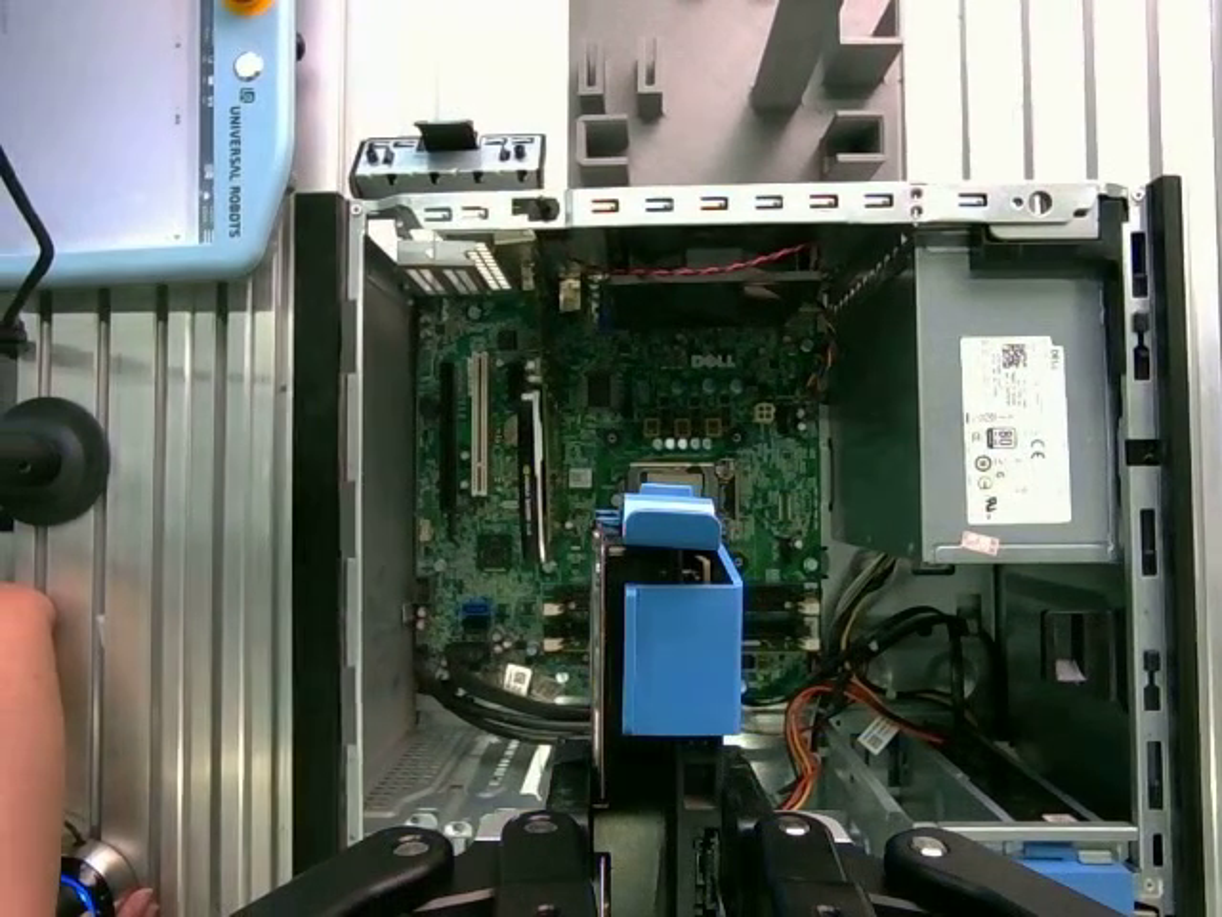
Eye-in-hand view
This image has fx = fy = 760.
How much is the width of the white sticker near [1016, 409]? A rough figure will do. Something like 4 centimetres.
